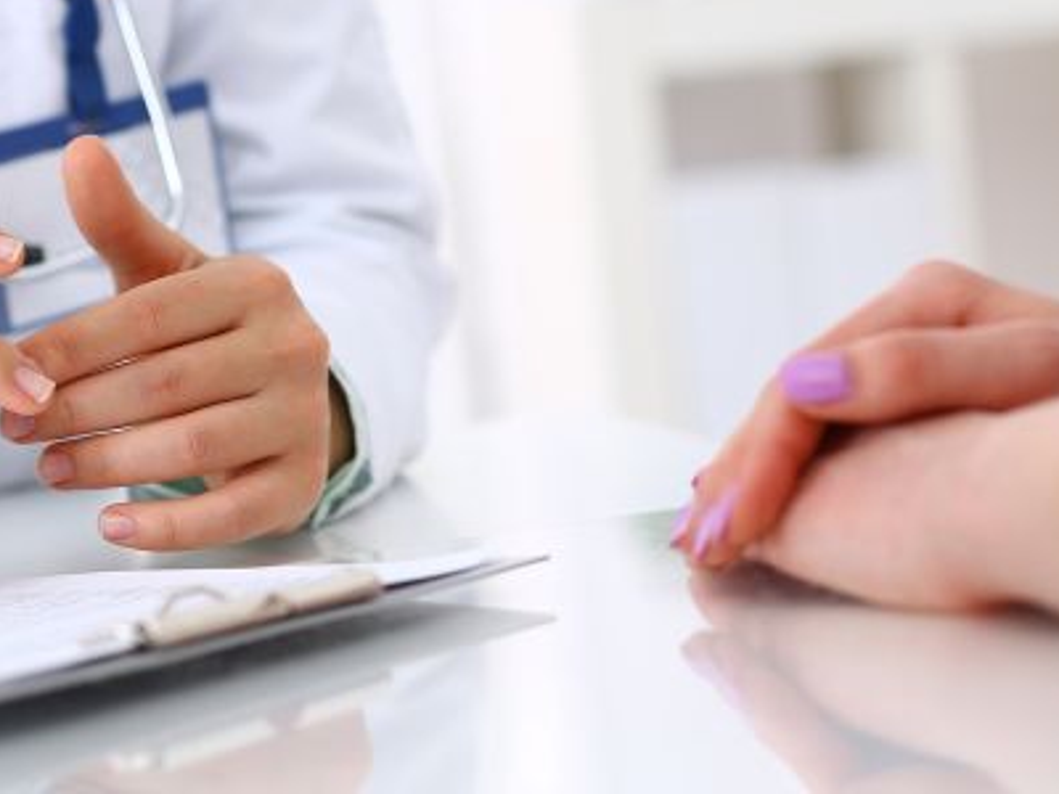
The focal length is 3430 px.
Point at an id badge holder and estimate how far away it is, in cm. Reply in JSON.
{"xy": [38, 176], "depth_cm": 121.7}
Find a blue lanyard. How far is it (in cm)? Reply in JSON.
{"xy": [80, 43], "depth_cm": 123.9}
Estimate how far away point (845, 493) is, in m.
0.89
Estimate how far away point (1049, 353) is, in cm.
88.9
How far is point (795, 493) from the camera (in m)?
0.91
